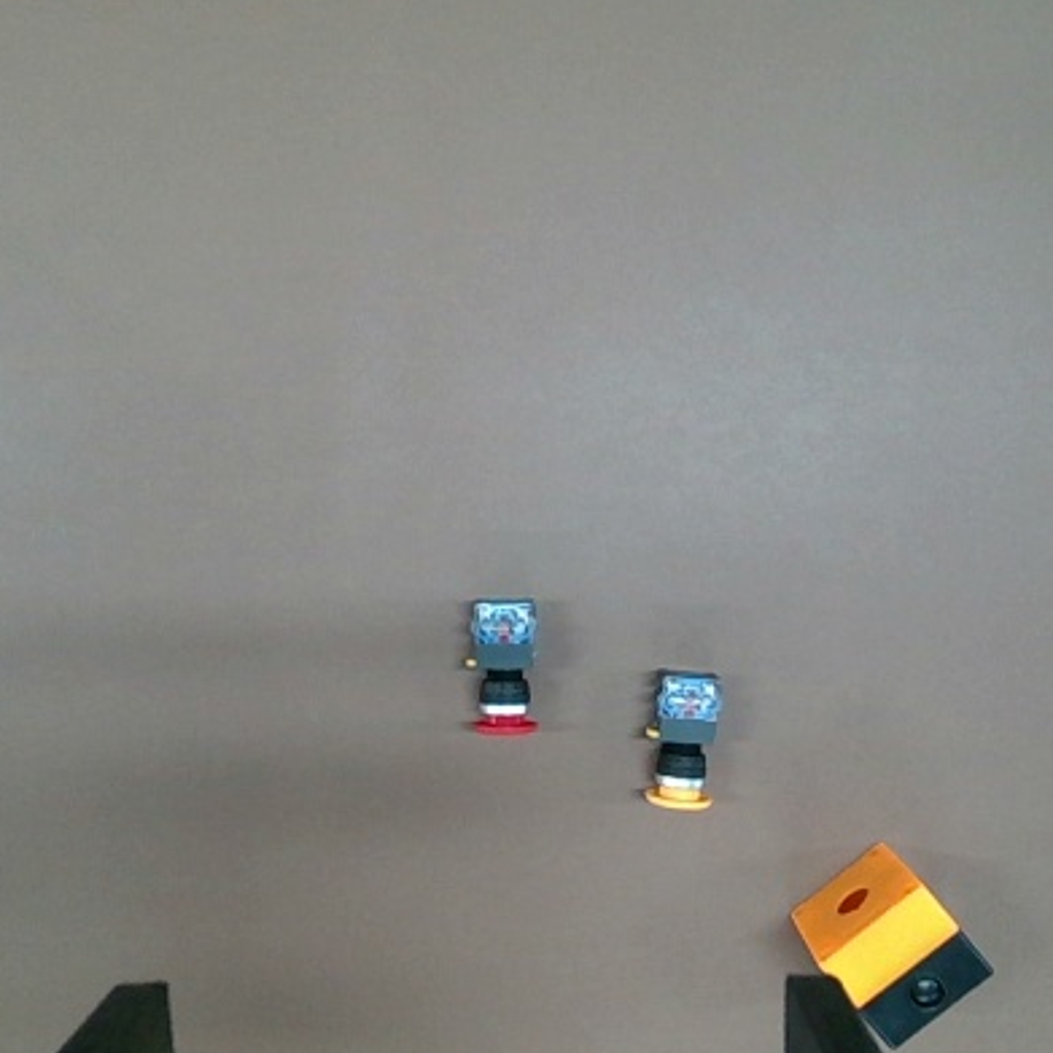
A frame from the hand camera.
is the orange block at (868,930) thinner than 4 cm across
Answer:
No.
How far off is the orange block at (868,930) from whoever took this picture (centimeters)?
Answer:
55.7 cm.
